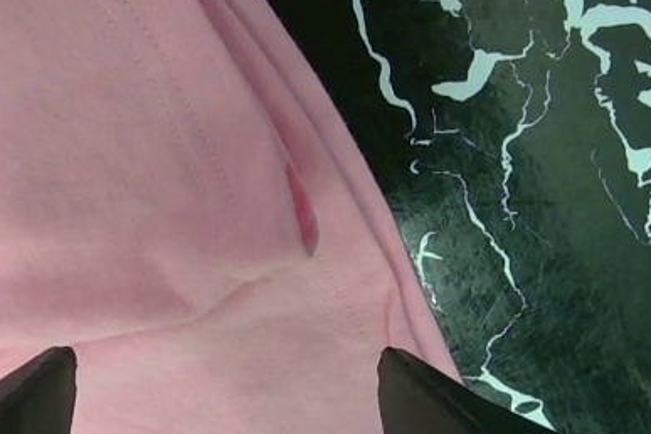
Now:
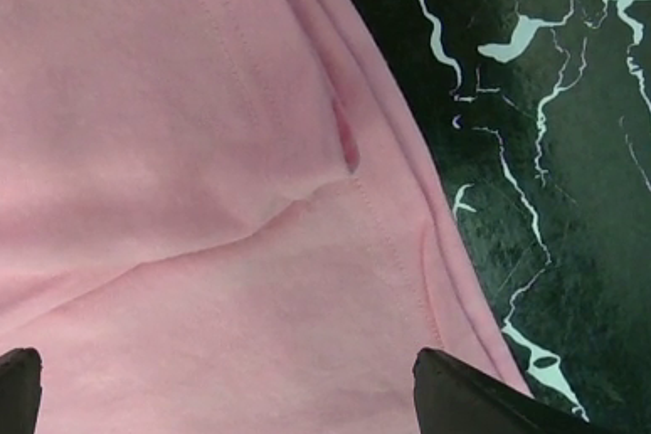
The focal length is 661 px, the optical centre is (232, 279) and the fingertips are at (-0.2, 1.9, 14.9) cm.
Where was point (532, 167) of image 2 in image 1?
[499, 209]
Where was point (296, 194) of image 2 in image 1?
[251, 275]
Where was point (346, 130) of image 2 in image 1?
[302, 199]
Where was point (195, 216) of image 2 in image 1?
[140, 292]
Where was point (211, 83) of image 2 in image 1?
[149, 148]
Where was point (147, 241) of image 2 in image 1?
[87, 319]
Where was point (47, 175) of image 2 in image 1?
out of view
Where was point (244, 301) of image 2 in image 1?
[197, 373]
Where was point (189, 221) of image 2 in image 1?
[133, 297]
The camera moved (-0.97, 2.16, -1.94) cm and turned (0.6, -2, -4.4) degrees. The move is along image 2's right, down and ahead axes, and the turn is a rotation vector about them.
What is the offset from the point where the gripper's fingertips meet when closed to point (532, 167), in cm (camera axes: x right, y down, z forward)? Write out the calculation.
In image 1: (499, 209)
Lens distortion: small
Without the rotation = (499, 209) rotated by (-0.6, 2, 4.4) degrees = (530, 237)
Shift in y = 237 - 167 = 70 px
Pixels from centre = 237 - 279 = -42 px
Depth = (focal length * move down - pixels from centre * move ahead) / shift = (661 * 2.16 - (-42) * (-1.94)) / 70 = (1427.76 - 81.48) / 70 = 1346.28 / 70 = 19.2 cm
Right of the camera = (x - centre x) * depth / focal length = (532 - 232) * 19.2 / 661 = 8.7 cm
Down from the camera = (y - centre y) * depth / focal length = (167 - 279) * 19.2 / 661 = -3.3 cm
From the fingertips = (right, down, depth) - fingertips = (8.7, -3.3, 19.2) - (-0.2, 1.9, 14.9) = (8.9, -5.2, 4.3) cm
Would closing now pinch that exact spot? no
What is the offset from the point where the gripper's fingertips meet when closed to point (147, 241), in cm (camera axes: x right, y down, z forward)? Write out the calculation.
In image 1: (87, 319)
Lens distortion: small
Without the rotation = (87, 319) rotated by (-0.6, 2, 4.4) degrees = (108, 315)
Shift in y = 315 - 241 = 74 px
Pixels from centre = 315 - 279 = 36 px
Depth = (focal length * move down - pixels from centre * move ahead) / shift = (661 * 2.16 - 36 * (-1.94)) / 74 = (1427.76 - (-69.84)) / 74 = 1497.6 / 74 = 20.2 cm
Right of the camera = (x - centre x) * depth / focal length = (147 - 232) * 20.2 / 661 = -2.6 cm
Down from the camera = (y - centre y) * depth / focal length = (241 - 279) * 20.2 / 661 = -1.2 cm
From the fingertips = (right, down, depth) - fingertips = (-2.6, -1.2, 20.2) - (-0.2, 1.9, 14.9) = (-2.4, -3.1, 5.3) cm
Would closing now pinch that exact spot? no
